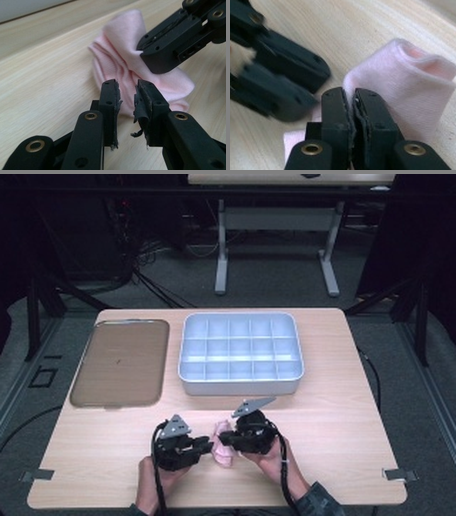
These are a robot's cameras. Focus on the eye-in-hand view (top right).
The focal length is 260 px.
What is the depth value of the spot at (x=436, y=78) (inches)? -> around 3.5 in
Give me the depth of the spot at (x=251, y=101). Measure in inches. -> around 4.5 in
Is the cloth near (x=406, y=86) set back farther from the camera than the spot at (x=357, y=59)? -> no
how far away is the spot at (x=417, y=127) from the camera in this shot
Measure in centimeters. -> around 9.6 cm
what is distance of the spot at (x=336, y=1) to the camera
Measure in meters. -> around 0.197 m
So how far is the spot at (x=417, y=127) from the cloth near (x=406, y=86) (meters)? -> around 0.019 m
